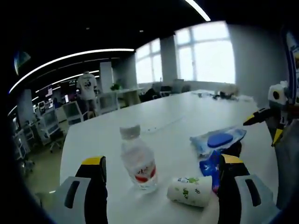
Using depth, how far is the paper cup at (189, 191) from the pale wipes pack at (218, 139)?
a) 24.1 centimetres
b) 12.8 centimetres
a) 24.1 centimetres
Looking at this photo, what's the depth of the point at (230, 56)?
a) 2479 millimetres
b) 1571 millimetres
b) 1571 millimetres
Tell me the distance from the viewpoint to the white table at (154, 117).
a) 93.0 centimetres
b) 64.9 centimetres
b) 64.9 centimetres
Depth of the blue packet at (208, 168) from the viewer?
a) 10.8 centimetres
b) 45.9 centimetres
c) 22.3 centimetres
c) 22.3 centimetres
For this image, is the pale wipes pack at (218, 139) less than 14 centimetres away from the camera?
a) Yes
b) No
b) No
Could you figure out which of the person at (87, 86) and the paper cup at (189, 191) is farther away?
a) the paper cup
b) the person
b) the person
